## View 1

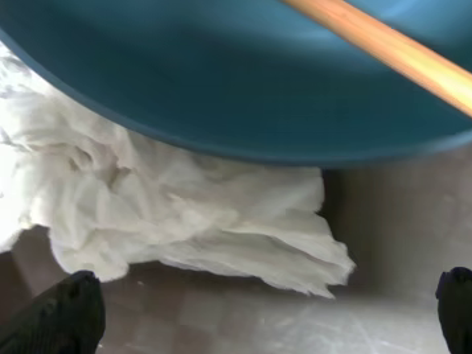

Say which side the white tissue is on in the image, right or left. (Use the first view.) left
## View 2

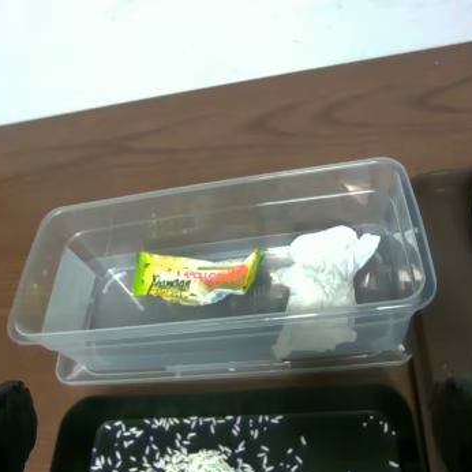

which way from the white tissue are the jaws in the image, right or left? left
